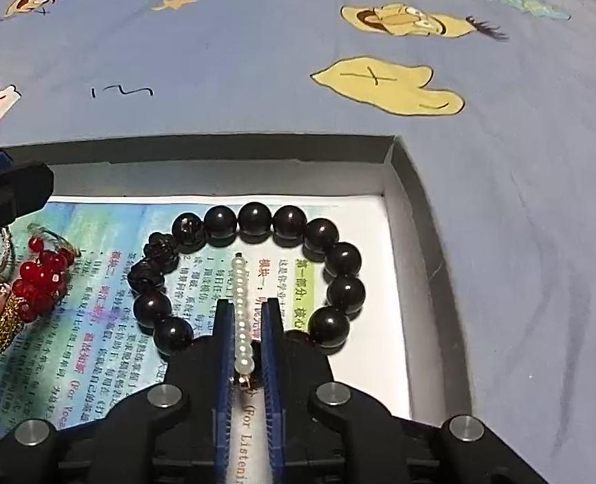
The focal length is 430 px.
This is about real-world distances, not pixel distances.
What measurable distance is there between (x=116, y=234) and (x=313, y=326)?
10.2 centimetres

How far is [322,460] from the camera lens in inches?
2.76

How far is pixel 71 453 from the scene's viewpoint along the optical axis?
0.212 ft

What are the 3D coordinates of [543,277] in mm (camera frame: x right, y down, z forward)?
(110, 18, 166)

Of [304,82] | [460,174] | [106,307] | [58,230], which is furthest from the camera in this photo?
[304,82]

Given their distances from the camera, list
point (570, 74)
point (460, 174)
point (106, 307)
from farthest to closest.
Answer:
1. point (570, 74)
2. point (460, 174)
3. point (106, 307)

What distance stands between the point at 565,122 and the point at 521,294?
163mm

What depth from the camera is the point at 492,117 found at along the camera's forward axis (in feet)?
0.803

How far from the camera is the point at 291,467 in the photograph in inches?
2.71

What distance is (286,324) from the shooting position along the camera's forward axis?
15.6 centimetres

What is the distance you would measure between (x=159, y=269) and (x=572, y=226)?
0.654 ft

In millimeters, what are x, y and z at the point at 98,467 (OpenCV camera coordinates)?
(-32, 39, 58)

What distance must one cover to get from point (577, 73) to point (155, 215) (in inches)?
14.45

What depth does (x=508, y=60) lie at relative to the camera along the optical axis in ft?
0.997

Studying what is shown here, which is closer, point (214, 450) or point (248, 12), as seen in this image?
point (214, 450)

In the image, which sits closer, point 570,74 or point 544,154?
point 544,154

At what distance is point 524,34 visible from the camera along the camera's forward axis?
13.70 inches

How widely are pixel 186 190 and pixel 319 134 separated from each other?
0.220 feet

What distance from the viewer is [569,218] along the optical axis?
189 millimetres

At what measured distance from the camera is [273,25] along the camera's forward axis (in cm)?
33.6

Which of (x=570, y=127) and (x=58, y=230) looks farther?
(x=570, y=127)

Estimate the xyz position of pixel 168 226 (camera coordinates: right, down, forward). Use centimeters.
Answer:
(-5.8, -0.7, 18.6)

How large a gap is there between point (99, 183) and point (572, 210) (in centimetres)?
24.6
